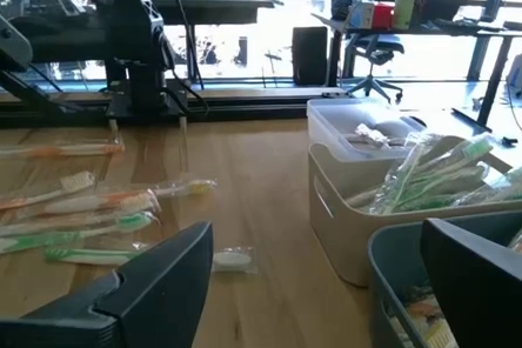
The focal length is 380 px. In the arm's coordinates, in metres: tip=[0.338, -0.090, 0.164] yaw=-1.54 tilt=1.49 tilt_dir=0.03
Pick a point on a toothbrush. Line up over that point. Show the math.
Toothbrush: pixel (5, 245)
Spot straight below the gripper: below the image
Gap right in the image ≈ -0.260 m
Gap up in the image ≈ 0.187 m
Image right, in the arm's axes = (cos(yaw), sin(yaw)) = (cos(-1.54), sin(-1.54)) = (0.031, -1.000)
Image up, in the arm's axes = (-sin(yaw), cos(yaw)) = (1.000, 0.031)
Move = gap right · image right + gap up · image up = -0.260 · (0.031, -1.000) + 0.187 · (1.000, 0.031) = (0.179, 0.266) m
Target = tip + move = (0.338, -0.090) + (0.179, 0.266) = (0.517, 0.176) m
Length of the move = √(0.179² + 0.266²) = 0.321 m
Lined up before moving (within 0.02 m)? 0.321 ≥ 0.02, so no
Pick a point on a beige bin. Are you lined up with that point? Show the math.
Beige bin: pixel (345, 227)
Spot straight below the gripper: below the image
Gap right in the image ≈ 0.039 m
Gap up in the image ≈ 0.166 m
Image right, in the arm's axes = (cos(yaw), sin(yaw)) = (cos(-1.54), sin(-1.54)) = (0.031, -1.000)
Image up, in the arm's axes = (-sin(yaw), cos(yaw)) = (1.000, 0.031)
Move = gap right · image right + gap up · image up = 0.039 · (0.031, -1.000) + 0.166 · (1.000, 0.031) = (0.167, -0.034) m
Target = tip + move = (0.338, -0.090) + (0.167, -0.034) = (0.505, -0.124) m
Length of the move = √(0.167² + (-0.034)²) = 0.170 m
Lined up (within 0.02 m)? 0.170 ≥ 0.02, so no
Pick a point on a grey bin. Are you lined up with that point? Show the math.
Grey bin: pixel (400, 273)
Spot straight below the gripper: below the image
Gap right in the image ≈ 0.080 m
Gap up in the image ≈ 0.139 m
Image right, in the arm's axes = (cos(yaw), sin(yaw)) = (cos(-1.54), sin(-1.54)) = (0.031, -1.000)
Image up, in the arm's axes = (-sin(yaw), cos(yaw)) = (1.000, 0.031)
Move = gap right · image right + gap up · image up = 0.080 · (0.031, -1.000) + 0.139 · (1.000, 0.031) = (0.141, -0.076) m
Target = tip + move = (0.338, -0.090) + (0.141, -0.076) = (0.479, -0.166) m
Length of the move = √(0.141² + (-0.076)²) = 0.160 m
Lined up (within 0.02 m)? 0.160 ≥ 0.02, so no
